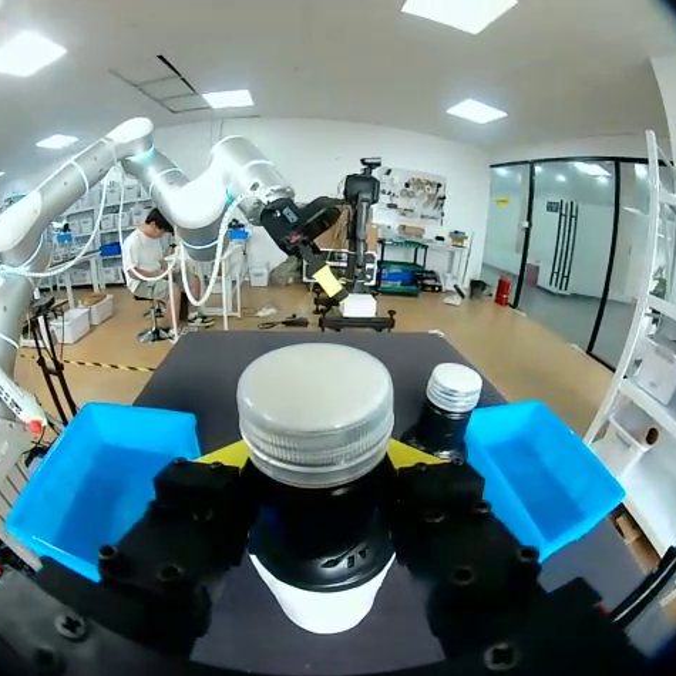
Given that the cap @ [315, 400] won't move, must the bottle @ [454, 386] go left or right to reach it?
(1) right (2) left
(2) left

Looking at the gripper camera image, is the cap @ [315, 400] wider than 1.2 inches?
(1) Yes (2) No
(1) Yes

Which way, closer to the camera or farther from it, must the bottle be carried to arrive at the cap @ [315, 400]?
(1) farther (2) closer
(2) closer

